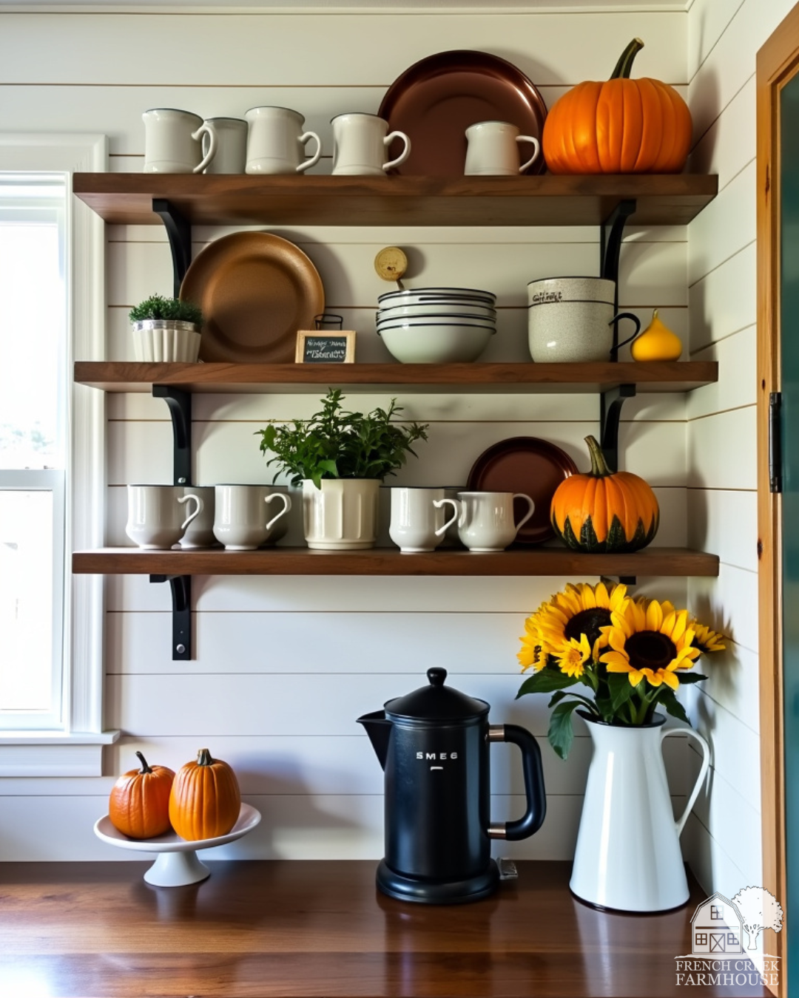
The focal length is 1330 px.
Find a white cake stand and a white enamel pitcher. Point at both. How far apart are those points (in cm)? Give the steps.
White cake stand: at (176, 849), depth ≈ 178.6 cm
White enamel pitcher: at (631, 821), depth ≈ 173.7 cm
Offset across the image ≈ 60.4 cm
Depth offset = 178.6 - 173.7 = 4.9 cm
Straight-line distance = √(offset across the image² + depth offset²) = √(60.4² + 4.9²) = 60.6 cm
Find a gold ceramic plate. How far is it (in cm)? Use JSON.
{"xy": [253, 297], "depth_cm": 191.5}
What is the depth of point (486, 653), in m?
1.925
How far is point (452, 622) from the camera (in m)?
1.927
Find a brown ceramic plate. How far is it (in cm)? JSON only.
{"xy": [457, 108], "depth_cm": 190.5}
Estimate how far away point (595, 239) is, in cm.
192.1
